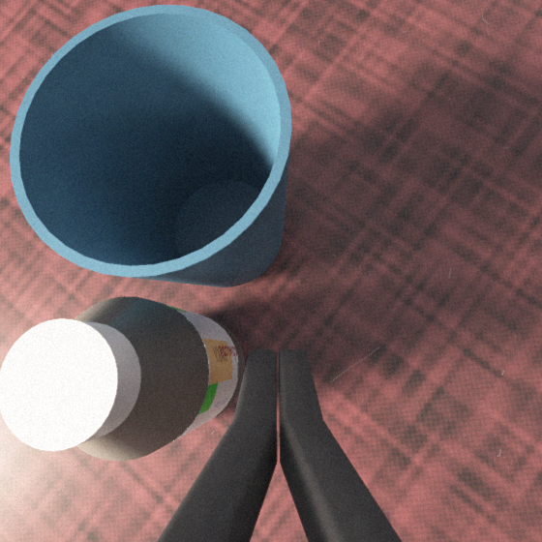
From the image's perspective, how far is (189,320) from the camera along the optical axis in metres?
0.144

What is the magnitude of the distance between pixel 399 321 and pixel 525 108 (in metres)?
0.121

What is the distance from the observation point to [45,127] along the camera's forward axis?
0.435 ft

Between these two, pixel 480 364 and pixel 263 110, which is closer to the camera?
pixel 263 110

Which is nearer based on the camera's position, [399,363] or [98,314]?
[98,314]

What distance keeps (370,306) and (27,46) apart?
9.73 inches

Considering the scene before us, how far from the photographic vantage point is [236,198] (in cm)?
21.4

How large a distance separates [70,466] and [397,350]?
16.3 centimetres

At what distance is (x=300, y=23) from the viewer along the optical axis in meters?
0.233

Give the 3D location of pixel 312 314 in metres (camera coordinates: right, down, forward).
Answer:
(0.019, 0.020, 0.202)

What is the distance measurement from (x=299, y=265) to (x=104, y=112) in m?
0.107

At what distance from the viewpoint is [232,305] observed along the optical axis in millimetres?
208

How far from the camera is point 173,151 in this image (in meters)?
0.186

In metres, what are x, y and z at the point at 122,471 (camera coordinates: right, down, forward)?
(-0.069, 0.094, 0.200)

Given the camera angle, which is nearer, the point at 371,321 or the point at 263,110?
the point at 263,110

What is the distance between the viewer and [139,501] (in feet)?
0.644

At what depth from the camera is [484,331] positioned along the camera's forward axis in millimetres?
191
